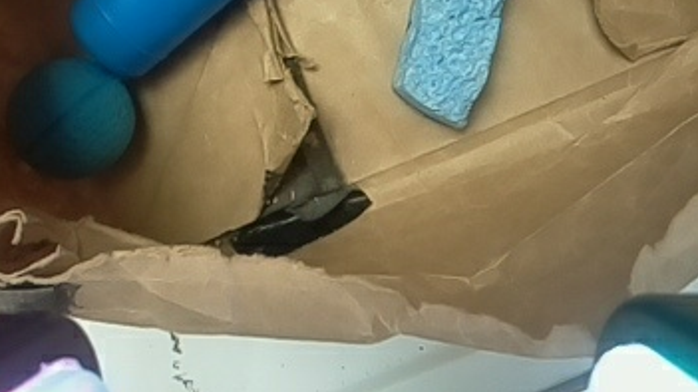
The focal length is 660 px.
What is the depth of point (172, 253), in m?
0.11
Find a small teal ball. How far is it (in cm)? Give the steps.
Pixel: (72, 116)
Opposite edges: (16, 89), (125, 150)
Apparent size = sqrt((125 - 16)^2 + (150 - 89)^2) = 125 px
True size ≈ 4.0 cm
Distance from the camera = focal length * true size / apparent size = 660 * 4.0 / 125 = 21.1 cm
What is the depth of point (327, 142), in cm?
23.1
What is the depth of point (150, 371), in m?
0.25
